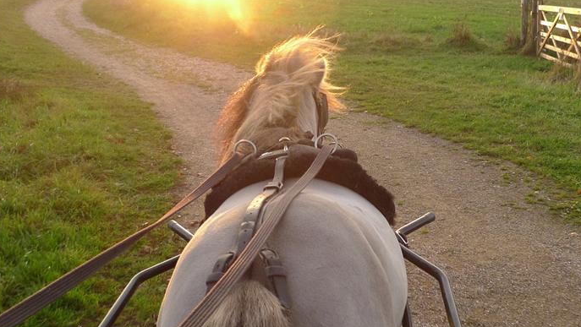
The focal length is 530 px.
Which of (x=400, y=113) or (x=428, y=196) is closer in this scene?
(x=428, y=196)

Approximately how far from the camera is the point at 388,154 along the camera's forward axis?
6.85 meters

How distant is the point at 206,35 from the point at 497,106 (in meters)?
11.7

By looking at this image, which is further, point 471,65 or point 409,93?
point 471,65

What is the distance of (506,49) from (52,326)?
14.1 m

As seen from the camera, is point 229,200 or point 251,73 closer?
point 229,200

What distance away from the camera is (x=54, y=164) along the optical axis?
241 inches

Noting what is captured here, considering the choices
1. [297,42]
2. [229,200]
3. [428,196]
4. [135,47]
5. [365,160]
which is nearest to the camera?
[229,200]

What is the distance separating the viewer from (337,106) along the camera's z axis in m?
3.27

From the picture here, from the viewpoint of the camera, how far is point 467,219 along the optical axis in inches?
192

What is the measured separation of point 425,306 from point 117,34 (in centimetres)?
1952

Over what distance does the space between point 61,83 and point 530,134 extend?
383 inches

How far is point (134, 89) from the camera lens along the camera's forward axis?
11.4m

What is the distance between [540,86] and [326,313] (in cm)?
975

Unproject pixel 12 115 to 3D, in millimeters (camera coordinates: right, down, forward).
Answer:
(-4152, -707, 8193)

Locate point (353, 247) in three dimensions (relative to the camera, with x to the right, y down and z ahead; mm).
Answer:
(193, 253, 1564)

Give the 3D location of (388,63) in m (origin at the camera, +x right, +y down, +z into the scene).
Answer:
(2.48, -2.48, 13.20)

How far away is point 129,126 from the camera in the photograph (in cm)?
845

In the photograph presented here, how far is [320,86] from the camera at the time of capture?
3.06 meters

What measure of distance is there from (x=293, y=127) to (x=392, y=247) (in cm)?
92

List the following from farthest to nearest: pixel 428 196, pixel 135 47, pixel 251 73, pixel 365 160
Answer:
pixel 135 47
pixel 251 73
pixel 365 160
pixel 428 196

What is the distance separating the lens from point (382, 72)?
12.2 metres

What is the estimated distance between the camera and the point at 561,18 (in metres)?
12.4
